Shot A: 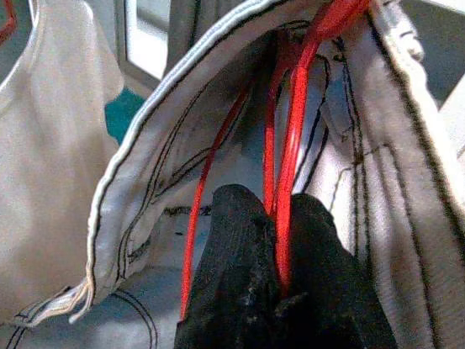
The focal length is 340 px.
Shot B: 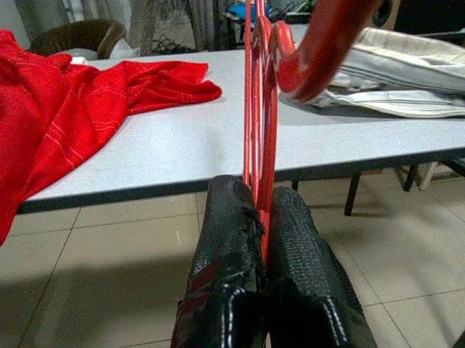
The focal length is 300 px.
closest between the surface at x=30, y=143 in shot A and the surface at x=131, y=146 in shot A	The surface at x=131, y=146 in shot A.
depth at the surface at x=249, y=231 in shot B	6.3cm.
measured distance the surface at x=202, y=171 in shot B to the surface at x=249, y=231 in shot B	24.9cm.
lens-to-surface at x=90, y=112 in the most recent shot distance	40.9cm.
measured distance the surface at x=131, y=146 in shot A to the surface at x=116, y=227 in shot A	3.6cm.
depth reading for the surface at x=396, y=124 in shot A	6.8cm.
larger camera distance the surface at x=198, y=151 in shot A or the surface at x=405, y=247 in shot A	The surface at x=198, y=151 in shot A.
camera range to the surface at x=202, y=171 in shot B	30.9cm.
